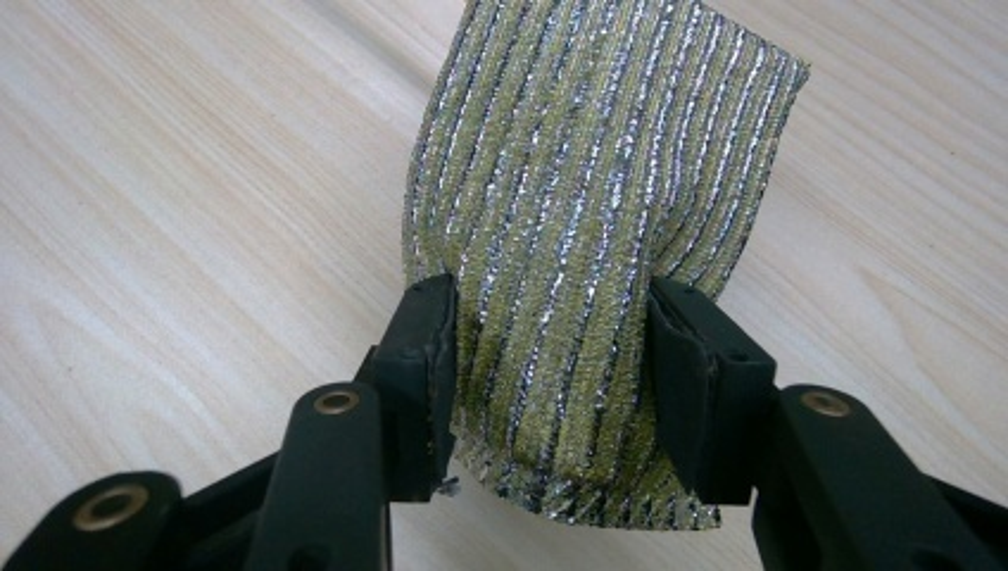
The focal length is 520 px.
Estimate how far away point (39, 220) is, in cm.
17.5
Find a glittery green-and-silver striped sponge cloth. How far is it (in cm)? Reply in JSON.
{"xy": [609, 103], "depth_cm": 9.5}
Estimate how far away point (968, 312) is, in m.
0.182
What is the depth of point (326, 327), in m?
0.170
